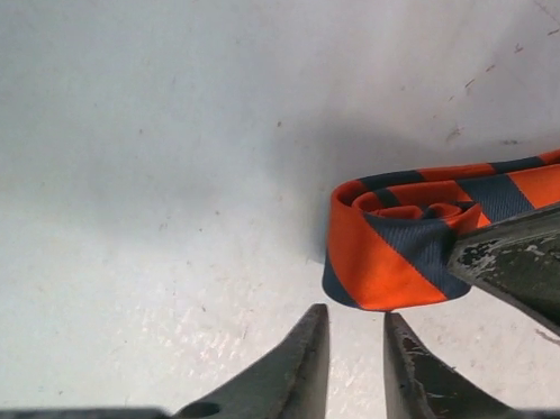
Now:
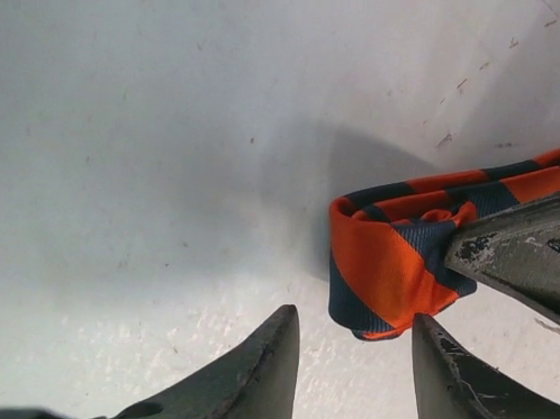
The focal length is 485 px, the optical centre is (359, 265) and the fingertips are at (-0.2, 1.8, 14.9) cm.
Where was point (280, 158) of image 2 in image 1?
[302, 142]
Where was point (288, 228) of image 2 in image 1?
[305, 205]
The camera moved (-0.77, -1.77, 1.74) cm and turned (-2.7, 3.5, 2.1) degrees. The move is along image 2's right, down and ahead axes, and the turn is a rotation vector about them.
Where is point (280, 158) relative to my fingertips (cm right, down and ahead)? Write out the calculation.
Same point in image 1: (302, 142)
Lens distortion: small
Corrected for the turn = (302, 142) rotated by (2.7, -3.5, -2.1) degrees = (266, 119)
Parallax in y = 119 − 158 = -39 px
Pixels from centre = 119 − 265 = -146 px
Depth = (focal length × move down − pixels from centre × move ahead) / parallax = (485 × (-1.77) − (-146) × 1.74) / (-39) = (-858.45 − (-254.04)) / (-39) = -604.41 / (-39) = 15.5 cm
Right of the camera = (x − centre x) × depth / focal length = (280 − 359) × 15.5 / 485 = -2.5 cm
Down from the camera = (y − centre y) × depth / focal length = (158 − 265) × 15.5 / 485 = -3.4 cm
Offset = (right, down, depth) − fingertips = (-2.5, -3.4, 15.5) − (-0.2, 1.8, 14.9) = (-2.3, -5.2, 0.6) cm
Between the fingers? no
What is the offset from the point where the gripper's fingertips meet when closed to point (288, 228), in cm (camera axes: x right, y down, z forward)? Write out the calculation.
Same point in image 1: (305, 205)
Lens distortion: small
Corrected for the turn = (305, 205) rotated by (2.7, -3.5, -2.1) degrees = (272, 184)
Parallax in y = 184 − 228 = -44 px
Pixels from centre = 184 − 265 = -81 px
Depth = (focal length × move down − pixels from centre × move ahead) / parallax = (485 × (-1.77) − (-81) × 1.74) / (-44) = (-858.45 − (-140.94)) / (-44) = -717.51 / (-44) = 16.3 cm
Right of the camera = (x − centre x) × depth / focal length = (288 − 359) × 16.3 / 485 = -2.4 cm
Down from the camera = (y − centre y) × depth / focal length = (228 − 265) × 16.3 / 485 = -1.2 cm
Offset = (right, down, depth) − fingertips = (-2.4, -1.2, 16.3) − (-0.2, 1.8, 14.9) = (-2.2, -3.0, 1.4) cm
Between the fingers? no
